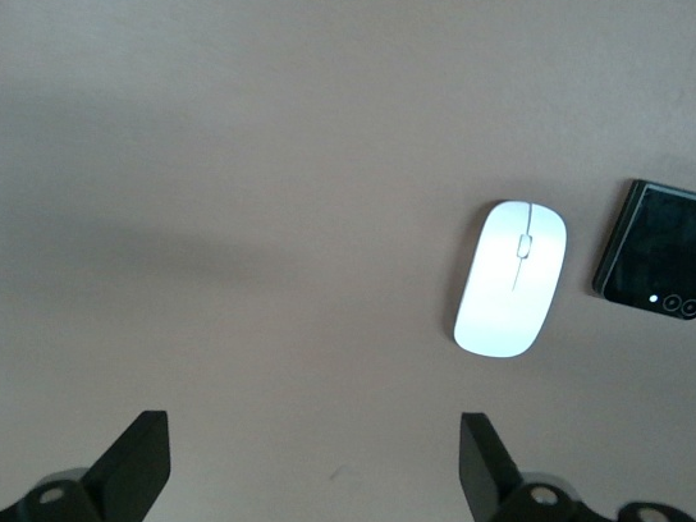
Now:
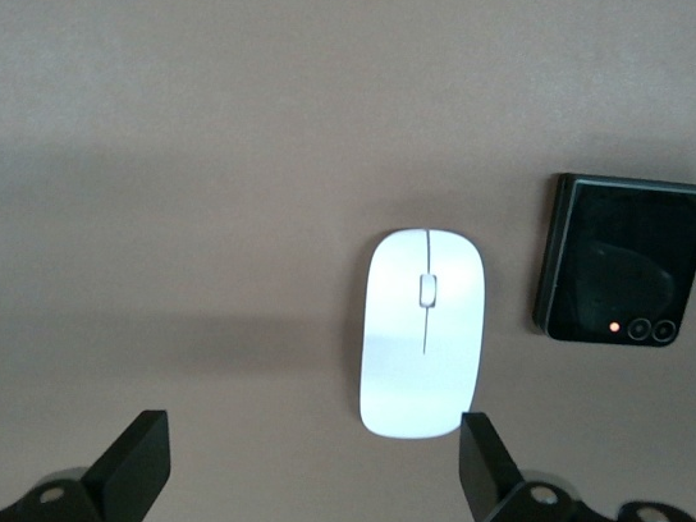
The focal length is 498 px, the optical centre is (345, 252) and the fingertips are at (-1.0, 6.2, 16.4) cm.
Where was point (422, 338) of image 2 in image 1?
[513, 279]
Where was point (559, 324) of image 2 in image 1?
[612, 289]
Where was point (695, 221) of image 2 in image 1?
out of view
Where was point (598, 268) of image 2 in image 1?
[649, 252]
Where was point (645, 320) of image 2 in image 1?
[678, 297]
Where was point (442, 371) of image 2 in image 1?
[523, 306]
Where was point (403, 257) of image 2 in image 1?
[510, 219]
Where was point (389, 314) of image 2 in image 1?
[492, 258]
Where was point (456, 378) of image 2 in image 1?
[532, 314]
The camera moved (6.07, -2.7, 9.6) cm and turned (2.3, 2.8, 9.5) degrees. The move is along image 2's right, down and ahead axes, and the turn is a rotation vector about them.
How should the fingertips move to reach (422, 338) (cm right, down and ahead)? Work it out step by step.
In image 1: (513, 279)
Lens distortion: small
Corrected for the turn = (513, 279) rotated by (-2.3, -2.8, -9.5) degrees = (490, 273)
Shift in x = 490 − 422 = 68 px
Pixels from centre = 490 − 345 = 145 px
Depth = (focal length × move right − pixels from centre × move ahead) / shift = (498 × 6.07 − 145 × 9.6) / 68 = (3022.86 − 1392) / 68 = 1630.86 / 68 = 24.0 cm
Right of the camera = (x − centre x) × depth / focal length = (422 − 345) × 24.0 / 498 = 3.7 cm
Down from the camera = (y − centre y) × depth / focal length = (338 − 252) × 24.0 / 498 = 4.1 cm
Offset = (right, down, depth) − fingertips = (3.7, 4.1, 24.0) − (-1.0, 6.2, 16.4) = (4.7, -2.1, 7.6) cm
Would the fingertips close on that exact spot? no
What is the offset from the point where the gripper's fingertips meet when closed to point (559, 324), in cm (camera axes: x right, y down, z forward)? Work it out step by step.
In image 1: (612, 289)
Lens distortion: small
Corrected for the turn = (612, 289) rotated by (-2.3, -2.8, -9.5) degrees = (586, 266)
Shift in y = 266 − 324 = -58 px
Pixels from centre = 266 − 252 = 14 px
Depth = (focal length × move down − pixels from centre × move ahead) / shift = (498 × (-2.7) − 14 × 9.6) / (-58) = (-1344.6 − 134.4) / (-58) = -1479 / (-58) = 25.5 cm
Right of the camera = (x − centre x) × depth / focal length = (559 − 345) × 25.5 / 498 = 11.0 cm
Down from the camera = (y − centre y) × depth / focal length = (324 − 252) × 25.5 / 498 = 3.7 cm
Offset = (right, down, depth) − fingertips = (11.0, 3.7, 25.5) − (-1.0, 6.2, 16.4) = (12.0, -2.5, 9.1) cm
Would the fingertips close on that exact spot? no
